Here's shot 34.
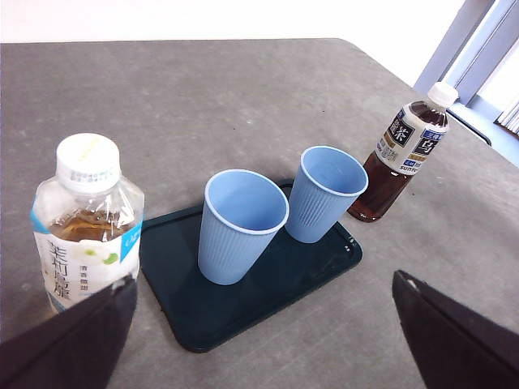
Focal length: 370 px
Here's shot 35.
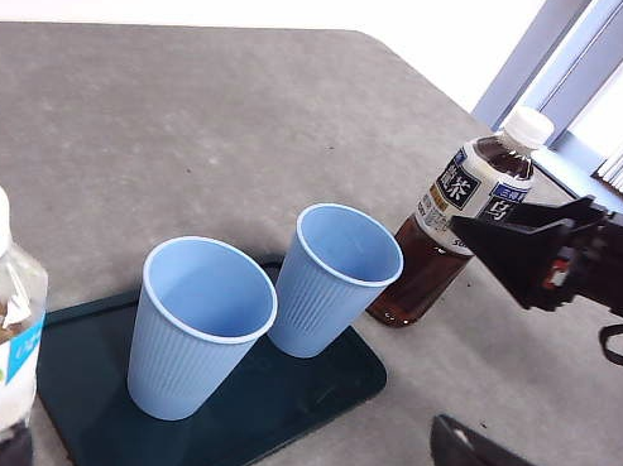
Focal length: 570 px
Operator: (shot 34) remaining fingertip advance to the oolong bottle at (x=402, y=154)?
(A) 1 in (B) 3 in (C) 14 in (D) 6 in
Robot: (C)
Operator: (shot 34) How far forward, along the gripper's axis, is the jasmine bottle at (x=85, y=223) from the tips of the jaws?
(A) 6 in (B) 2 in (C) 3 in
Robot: (C)
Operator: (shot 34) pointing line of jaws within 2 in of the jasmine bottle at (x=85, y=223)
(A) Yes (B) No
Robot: (B)
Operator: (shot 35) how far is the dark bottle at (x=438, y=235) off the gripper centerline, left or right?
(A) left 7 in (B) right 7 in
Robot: (B)
